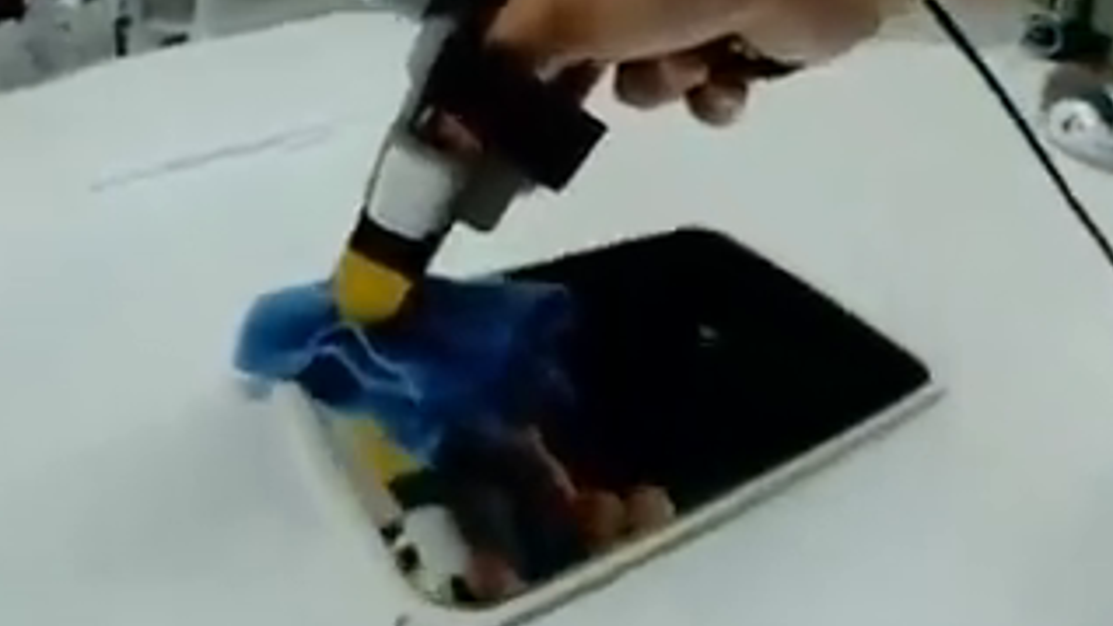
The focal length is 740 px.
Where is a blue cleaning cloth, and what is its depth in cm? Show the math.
Location: (463, 361)
Edges: (235, 361), (564, 376)
Span in pixels = √((564 − 235)² + (376 − 361)²) = 329 px
Actual span ≈ 12.6 cm
Depth = focal length × actual span / span in pixels = 740 × 12.6 / 329 = 28.3 cm
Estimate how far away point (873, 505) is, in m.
0.237
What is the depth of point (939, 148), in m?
0.572
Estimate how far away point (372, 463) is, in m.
0.241
